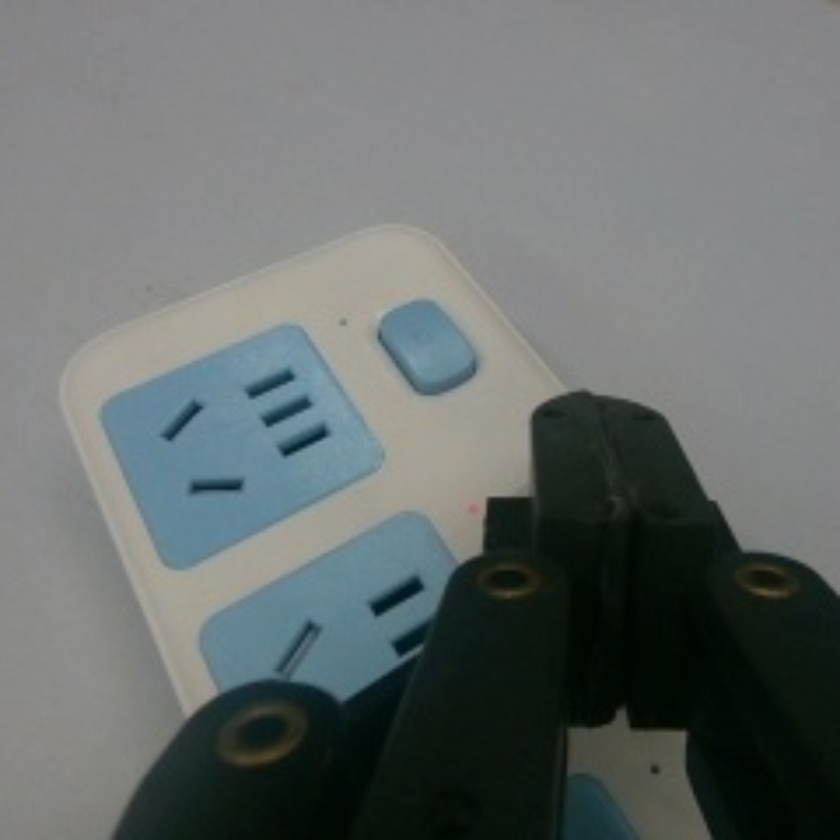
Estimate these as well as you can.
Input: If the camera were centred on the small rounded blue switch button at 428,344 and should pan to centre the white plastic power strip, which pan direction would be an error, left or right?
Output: right
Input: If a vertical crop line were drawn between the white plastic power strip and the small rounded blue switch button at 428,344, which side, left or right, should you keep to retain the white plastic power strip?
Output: left
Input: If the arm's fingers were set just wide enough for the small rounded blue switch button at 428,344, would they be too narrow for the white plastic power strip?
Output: yes
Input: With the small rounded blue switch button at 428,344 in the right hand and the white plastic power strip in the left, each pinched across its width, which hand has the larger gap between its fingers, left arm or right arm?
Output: left arm
